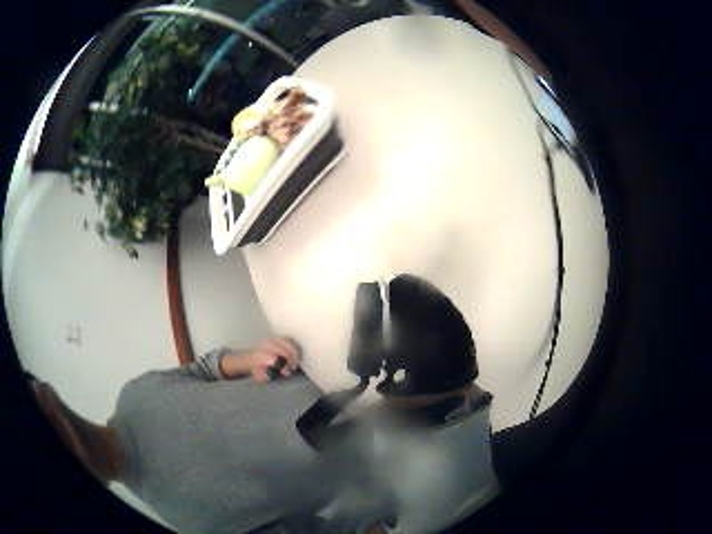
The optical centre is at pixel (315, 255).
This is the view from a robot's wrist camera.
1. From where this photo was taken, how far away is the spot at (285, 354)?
Roughly 12.0in
